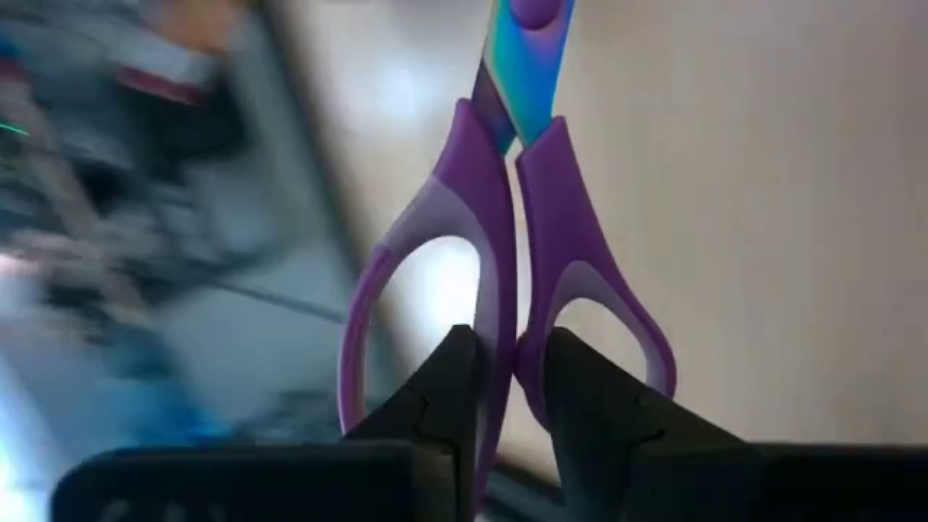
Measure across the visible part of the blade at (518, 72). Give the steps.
True size ~ 1.4 cm
Edge pixels: (481, 65), (555, 79)
Apparent size = sqrt((555 - 481)**2 + (79 - 65)**2) = 75 px
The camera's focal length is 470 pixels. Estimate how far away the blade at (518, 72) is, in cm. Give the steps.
Depth = focal length * true size / apparent size = 470 * 1.4 / 75 = 8.8 cm
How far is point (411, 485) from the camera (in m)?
0.035
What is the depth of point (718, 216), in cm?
18.3
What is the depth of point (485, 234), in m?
0.094
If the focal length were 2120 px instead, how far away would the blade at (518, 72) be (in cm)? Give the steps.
Depth = focal length * true size / apparent size = 2120 * 1.4 / 75 = 39.6 cm
